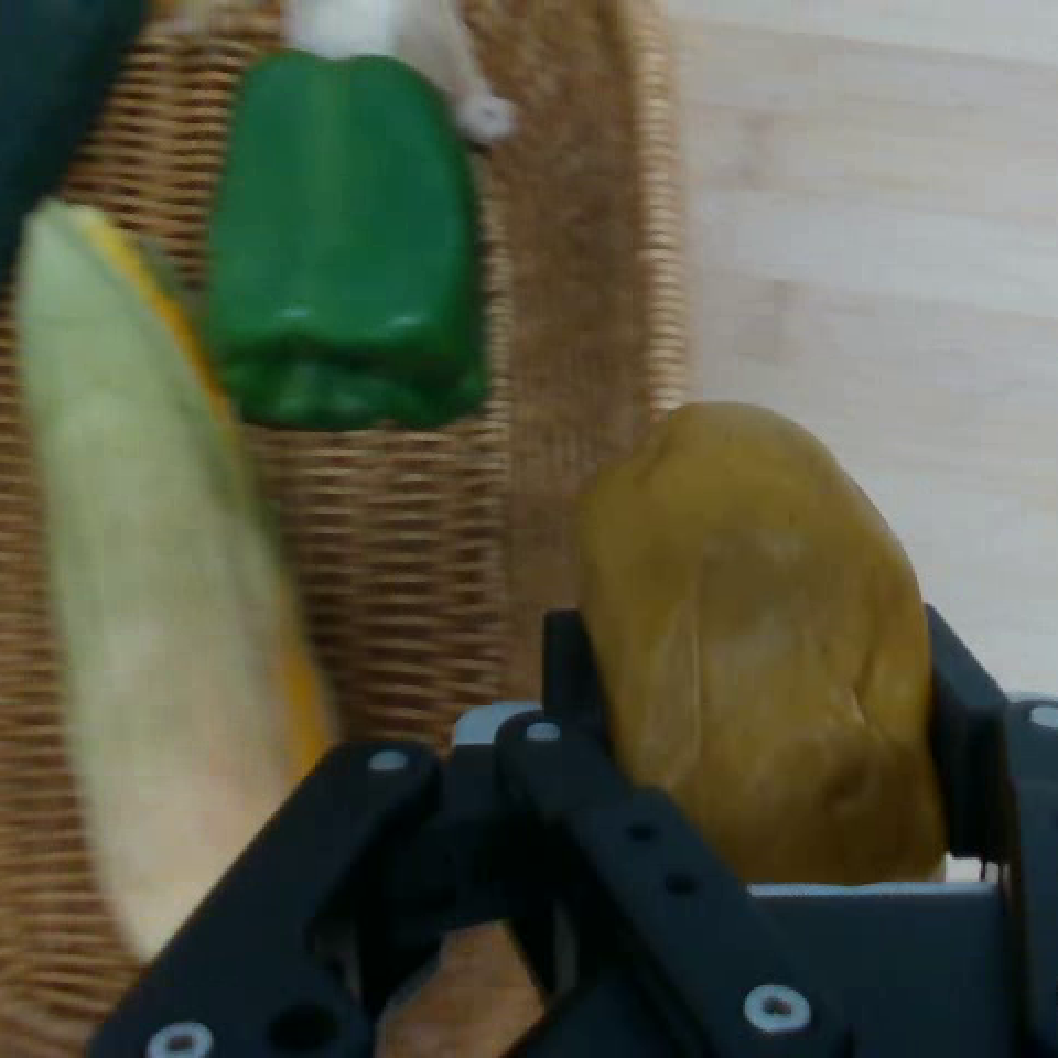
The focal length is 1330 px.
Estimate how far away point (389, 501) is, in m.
0.33
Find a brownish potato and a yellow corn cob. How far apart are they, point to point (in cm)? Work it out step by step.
Brownish potato: at (754, 611), depth ≈ 15.9 cm
Yellow corn cob: at (197, 693), depth ≈ 26.7 cm
Difference across the image ≈ 9.6 cm
Depth difference = 26.7 - 15.9 = 10.8 cm
Straight-line distance = √(difference across the image² + depth difference²) = √(9.6² + 10.8²) = 14.4 cm
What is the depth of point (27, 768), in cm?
32.9
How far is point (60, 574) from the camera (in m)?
0.28
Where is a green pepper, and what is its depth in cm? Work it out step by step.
Pixel: (342, 325)
Edges: (346, 60), (346, 428)
Apparent size = 428 - 60 = 368 px
Real size ≈ 8.2 cm
Depth = focal length · real size / apparent size = 1330 · 8.2 / 368 = 29.6 cm
